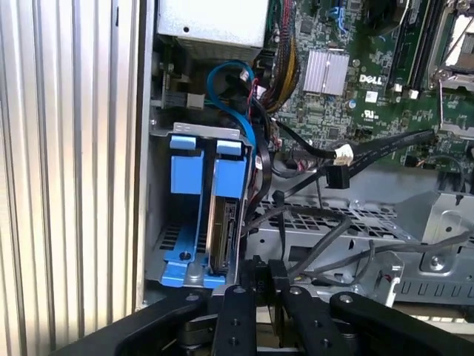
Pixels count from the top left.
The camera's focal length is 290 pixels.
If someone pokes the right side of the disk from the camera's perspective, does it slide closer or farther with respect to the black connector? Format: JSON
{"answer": "farther"}
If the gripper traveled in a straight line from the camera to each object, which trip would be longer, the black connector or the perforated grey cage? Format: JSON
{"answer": "the perforated grey cage"}
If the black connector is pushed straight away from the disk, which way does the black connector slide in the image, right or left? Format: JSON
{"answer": "right"}
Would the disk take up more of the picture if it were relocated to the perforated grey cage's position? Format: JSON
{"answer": "no"}
